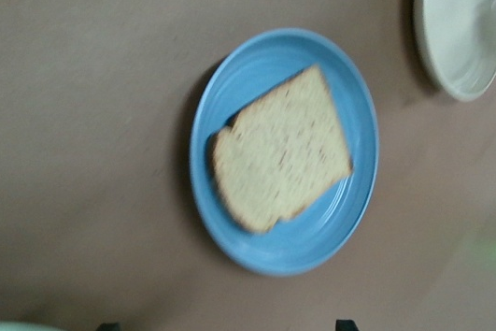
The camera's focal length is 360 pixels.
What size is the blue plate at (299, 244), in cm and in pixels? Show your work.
Real size ≈ 20.1 cm
Edges: (283, 29), (283, 275)
Size in pixels = 275 − 29 = 246 px
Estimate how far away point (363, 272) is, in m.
0.410
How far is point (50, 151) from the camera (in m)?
0.226
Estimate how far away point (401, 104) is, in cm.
41.7
